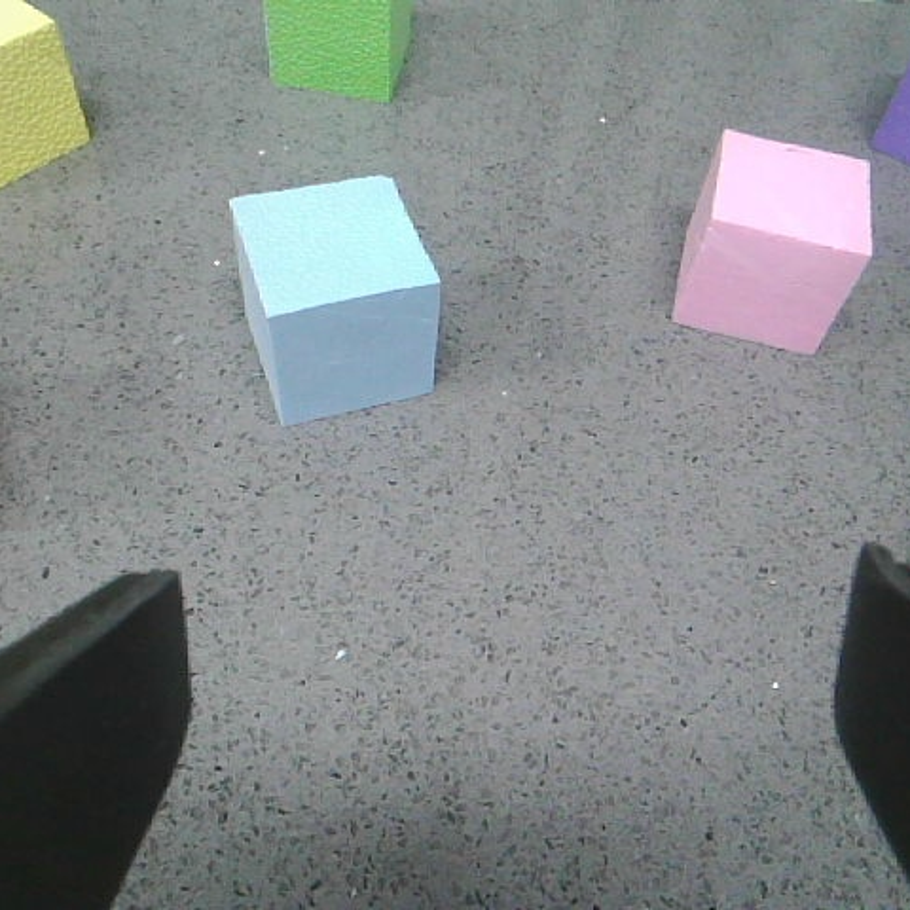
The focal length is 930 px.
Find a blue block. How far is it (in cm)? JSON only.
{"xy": [342, 283], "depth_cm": 31.0}
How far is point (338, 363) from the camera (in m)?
0.328
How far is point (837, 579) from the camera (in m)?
0.333
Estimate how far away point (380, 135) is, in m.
0.456
